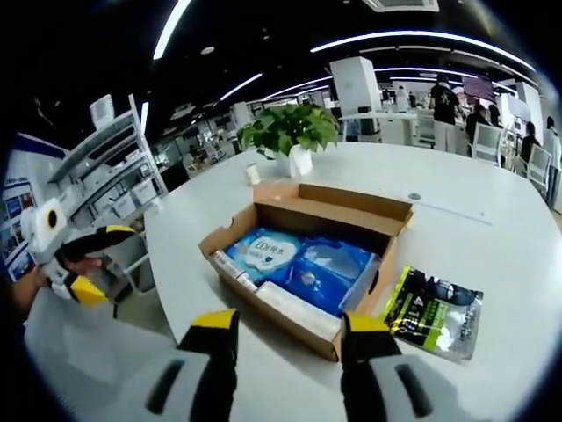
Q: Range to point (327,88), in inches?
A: 188.6 inches
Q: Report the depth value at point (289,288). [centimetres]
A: 24.3 centimetres
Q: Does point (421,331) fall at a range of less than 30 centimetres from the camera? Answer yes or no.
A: yes
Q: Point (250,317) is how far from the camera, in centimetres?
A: 26.3 centimetres
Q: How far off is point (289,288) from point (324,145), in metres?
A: 0.607 metres
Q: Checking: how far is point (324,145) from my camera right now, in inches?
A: 26.5 inches
